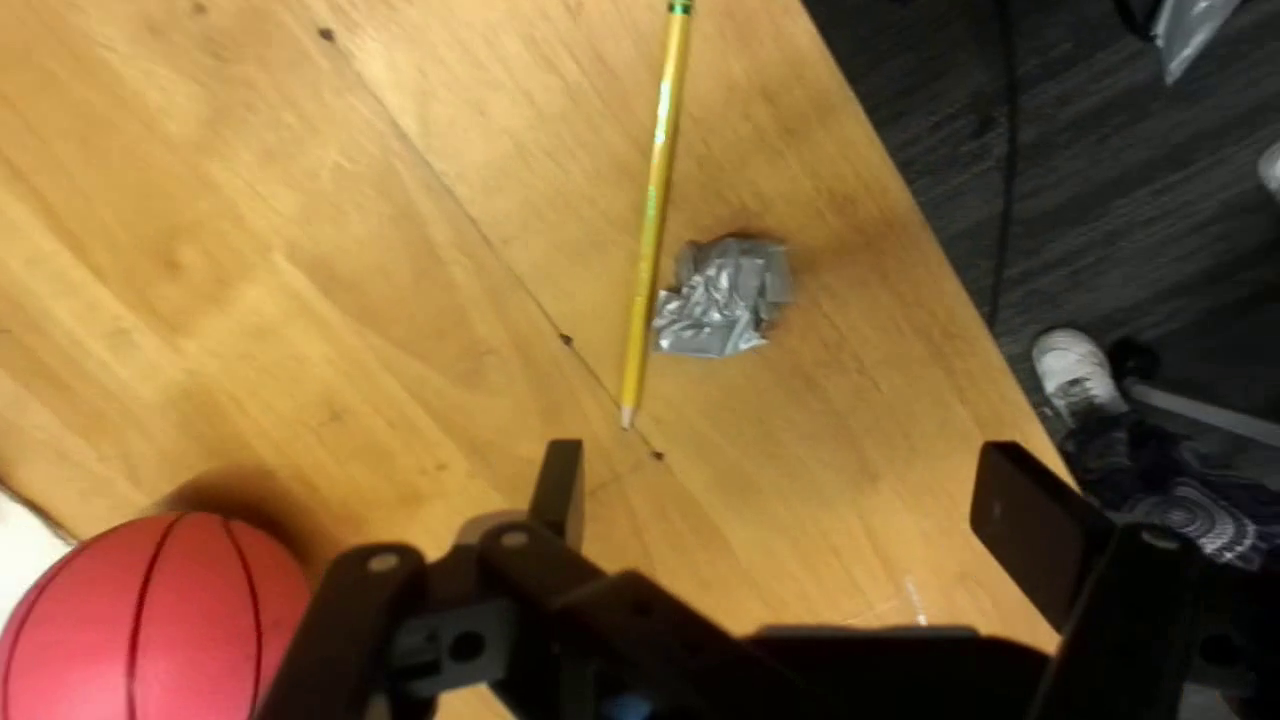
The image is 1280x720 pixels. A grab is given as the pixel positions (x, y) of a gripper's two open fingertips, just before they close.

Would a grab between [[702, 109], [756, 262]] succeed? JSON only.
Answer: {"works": false, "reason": "finger_hits_object"}

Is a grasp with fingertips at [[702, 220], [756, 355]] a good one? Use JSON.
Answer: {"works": true}

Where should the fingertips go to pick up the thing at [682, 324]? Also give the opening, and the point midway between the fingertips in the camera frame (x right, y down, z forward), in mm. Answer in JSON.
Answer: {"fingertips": [[688, 213], [750, 367]], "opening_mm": 68, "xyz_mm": [30, -28, 288]}

